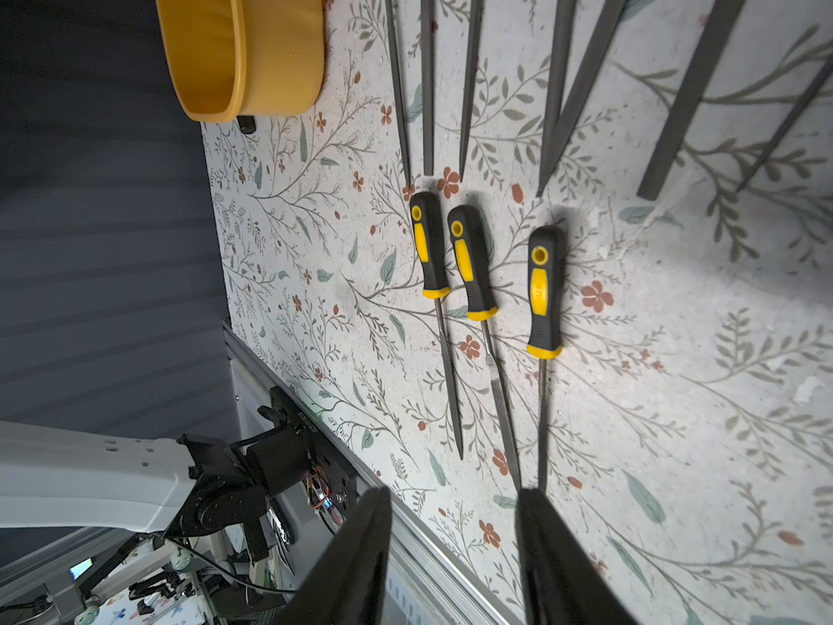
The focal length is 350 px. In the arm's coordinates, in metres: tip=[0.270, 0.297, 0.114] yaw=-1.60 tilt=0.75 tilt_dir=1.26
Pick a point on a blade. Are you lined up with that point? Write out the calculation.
Blade: at (445, 344)
Where the gripper would land if lowered straight down: (603, 371)
Gap right in the picture ≈ -0.101 m
Gap up in the picture ≈ -0.012 m (as if seen from straight overhead; perspective puts the point's pixel above the landing spot)
Picture right, in the arm's axes = (cos(yaw), sin(yaw)) = (cos(-1.60), sin(-1.60)) = (-0.029, -1.000)
Picture up, in the arm's axes = (-sin(yaw), cos(yaw)) = (1.000, -0.029)
Move = gap right · picture right + gap up · picture up = -0.101 · (-0.029, -1.000) + (-0.012) · (1.000, -0.029) = (-0.009, 0.101) m
New position = tip + move = (0.270, 0.297) + (-0.009, 0.101) = (0.261, 0.398) m
Distance to move = √((-0.009)² + 0.101²) = 0.101 m
Lined up (within 0.02 m)? 0.101 ≥ 0.02, so no
